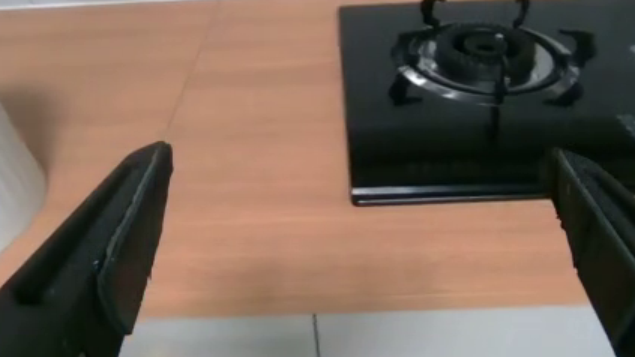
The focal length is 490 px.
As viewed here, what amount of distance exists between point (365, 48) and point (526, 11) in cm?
23.0

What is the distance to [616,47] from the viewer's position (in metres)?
0.571

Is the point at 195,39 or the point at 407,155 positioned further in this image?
the point at 195,39

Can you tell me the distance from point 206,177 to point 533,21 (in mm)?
466

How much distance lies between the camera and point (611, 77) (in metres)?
0.526

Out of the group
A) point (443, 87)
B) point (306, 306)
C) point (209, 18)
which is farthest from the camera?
point (209, 18)

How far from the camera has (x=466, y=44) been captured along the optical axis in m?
0.568

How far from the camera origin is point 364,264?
14.38 inches

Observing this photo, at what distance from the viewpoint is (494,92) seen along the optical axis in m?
0.512

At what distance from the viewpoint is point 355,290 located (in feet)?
1.150

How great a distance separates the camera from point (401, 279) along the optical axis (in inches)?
13.95

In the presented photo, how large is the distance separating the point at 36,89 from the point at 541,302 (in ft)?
1.885

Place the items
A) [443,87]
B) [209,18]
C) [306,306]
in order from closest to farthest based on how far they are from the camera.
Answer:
[306,306] < [443,87] < [209,18]

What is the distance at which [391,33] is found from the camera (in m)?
0.623

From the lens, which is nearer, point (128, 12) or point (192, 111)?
point (192, 111)

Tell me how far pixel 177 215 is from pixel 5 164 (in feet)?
0.459

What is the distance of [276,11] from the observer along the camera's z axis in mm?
709

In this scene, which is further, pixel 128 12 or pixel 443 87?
pixel 128 12

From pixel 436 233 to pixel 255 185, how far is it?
0.520 ft

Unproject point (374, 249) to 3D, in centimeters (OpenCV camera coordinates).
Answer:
(4.4, 5.4, 37.4)

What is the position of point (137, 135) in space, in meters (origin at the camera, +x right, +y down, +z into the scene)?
(-0.180, -0.043, 0.498)

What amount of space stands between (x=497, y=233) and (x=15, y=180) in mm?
387

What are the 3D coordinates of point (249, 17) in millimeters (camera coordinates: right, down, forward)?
(-94, -229, 696)
